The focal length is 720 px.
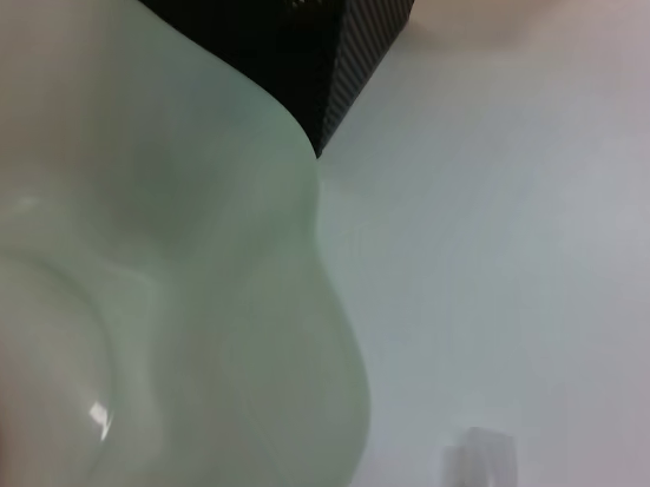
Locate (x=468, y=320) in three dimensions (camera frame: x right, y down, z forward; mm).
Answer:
(45, 24, 226)

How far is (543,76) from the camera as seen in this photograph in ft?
0.872

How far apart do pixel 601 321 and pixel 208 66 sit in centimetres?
14.3

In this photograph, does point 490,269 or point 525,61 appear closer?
point 490,269

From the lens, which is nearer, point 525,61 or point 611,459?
point 611,459

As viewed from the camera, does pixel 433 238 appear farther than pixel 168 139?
Yes

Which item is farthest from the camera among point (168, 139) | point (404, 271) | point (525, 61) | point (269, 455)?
point (525, 61)

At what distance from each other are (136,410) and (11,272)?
0.190 feet

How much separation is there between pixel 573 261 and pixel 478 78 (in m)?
0.075

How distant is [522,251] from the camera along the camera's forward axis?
23.7 cm

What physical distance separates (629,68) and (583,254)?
0.080 meters

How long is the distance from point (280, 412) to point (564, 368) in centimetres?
9.5

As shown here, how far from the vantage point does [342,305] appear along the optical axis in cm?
22.4

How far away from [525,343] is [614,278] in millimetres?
38

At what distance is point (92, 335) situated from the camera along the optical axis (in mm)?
212

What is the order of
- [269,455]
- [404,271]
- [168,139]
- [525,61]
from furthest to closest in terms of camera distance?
[525,61] → [404,271] → [168,139] → [269,455]

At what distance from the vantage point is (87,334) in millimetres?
211

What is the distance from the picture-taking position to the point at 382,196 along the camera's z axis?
0.241m

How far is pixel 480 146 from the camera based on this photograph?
25.2 centimetres

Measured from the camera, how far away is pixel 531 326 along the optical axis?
8.95 inches

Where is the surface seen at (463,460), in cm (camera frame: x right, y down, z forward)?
(4.0, 6.3, 21.0)

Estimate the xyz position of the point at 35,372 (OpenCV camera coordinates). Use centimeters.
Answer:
(-8.3, 3.7, 20.6)

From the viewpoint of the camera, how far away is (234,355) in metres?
0.193
